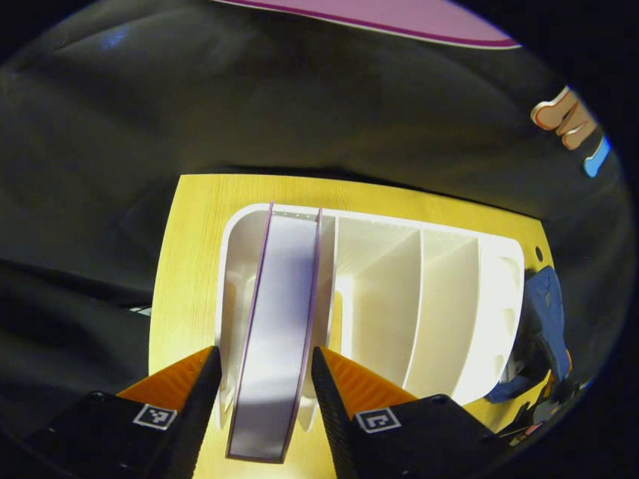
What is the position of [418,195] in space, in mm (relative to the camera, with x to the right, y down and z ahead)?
(202, -102, 457)

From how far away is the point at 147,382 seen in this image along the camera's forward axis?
0.211 feet

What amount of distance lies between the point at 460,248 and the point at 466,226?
271mm

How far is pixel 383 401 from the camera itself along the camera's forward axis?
74 millimetres

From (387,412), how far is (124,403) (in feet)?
0.29

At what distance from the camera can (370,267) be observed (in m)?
0.30

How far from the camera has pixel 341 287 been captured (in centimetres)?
35.0

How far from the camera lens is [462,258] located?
0.25 meters

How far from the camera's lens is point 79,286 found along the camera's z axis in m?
0.27

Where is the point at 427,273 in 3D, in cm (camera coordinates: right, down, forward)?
(15.3, 5.0, 31.3)

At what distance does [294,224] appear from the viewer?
0.518 ft

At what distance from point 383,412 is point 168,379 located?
0.09m

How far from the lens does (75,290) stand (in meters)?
0.26

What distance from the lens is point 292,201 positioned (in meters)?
0.38

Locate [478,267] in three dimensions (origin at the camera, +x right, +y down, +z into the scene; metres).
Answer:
(0.182, 0.031, 0.229)
